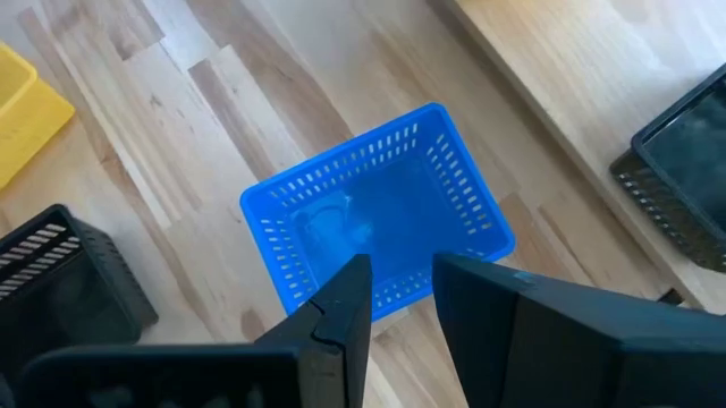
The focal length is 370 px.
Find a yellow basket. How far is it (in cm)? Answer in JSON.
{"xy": [36, 111], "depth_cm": 28.5}
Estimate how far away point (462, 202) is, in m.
0.28
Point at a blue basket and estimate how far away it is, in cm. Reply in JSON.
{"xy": [387, 198], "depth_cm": 30.2}
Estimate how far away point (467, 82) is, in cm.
31.6
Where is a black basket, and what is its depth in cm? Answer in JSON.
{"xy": [674, 210], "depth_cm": 21.8}
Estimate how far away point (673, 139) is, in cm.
27.0
